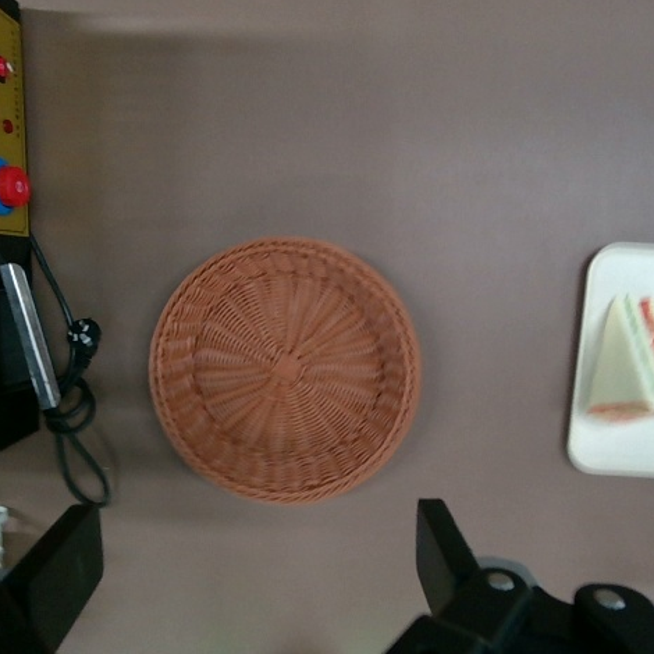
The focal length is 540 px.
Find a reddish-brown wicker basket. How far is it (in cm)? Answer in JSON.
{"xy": [287, 362], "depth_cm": 62.6}
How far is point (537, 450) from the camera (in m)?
0.646
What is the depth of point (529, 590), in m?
0.102
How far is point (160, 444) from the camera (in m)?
0.657
